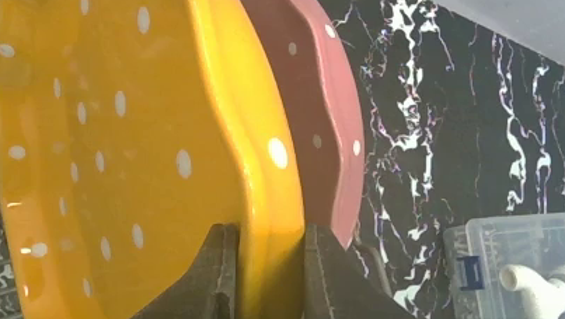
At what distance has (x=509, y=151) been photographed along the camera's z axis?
23.09 inches

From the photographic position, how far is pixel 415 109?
53.3 cm

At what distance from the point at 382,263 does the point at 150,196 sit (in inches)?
12.44

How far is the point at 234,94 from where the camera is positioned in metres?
0.133

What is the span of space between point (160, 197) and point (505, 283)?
36.2cm

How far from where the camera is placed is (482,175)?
55.8 cm

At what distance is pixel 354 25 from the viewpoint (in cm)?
51.8

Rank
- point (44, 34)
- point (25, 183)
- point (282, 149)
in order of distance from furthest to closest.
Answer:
1. point (25, 183)
2. point (44, 34)
3. point (282, 149)

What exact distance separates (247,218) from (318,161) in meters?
0.124

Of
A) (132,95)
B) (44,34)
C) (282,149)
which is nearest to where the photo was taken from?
(282,149)

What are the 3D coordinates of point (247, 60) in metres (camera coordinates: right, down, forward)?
(-0.008, -0.023, 0.140)

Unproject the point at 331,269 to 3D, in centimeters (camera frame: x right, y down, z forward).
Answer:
(0.9, 2.0, 10.8)

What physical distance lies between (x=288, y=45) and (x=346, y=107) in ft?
0.125

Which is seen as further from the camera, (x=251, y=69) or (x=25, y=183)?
(x=25, y=183)

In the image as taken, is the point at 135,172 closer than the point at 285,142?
No

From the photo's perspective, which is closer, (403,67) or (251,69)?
(251,69)

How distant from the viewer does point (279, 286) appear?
13.0cm

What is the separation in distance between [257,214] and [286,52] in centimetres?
14.4

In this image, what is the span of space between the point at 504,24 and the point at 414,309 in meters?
0.313

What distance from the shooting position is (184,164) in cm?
16.6

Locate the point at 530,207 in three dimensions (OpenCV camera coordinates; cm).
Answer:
(23.9, 4.7, 58.4)

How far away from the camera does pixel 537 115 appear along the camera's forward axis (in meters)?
0.623

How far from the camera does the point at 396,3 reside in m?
0.552
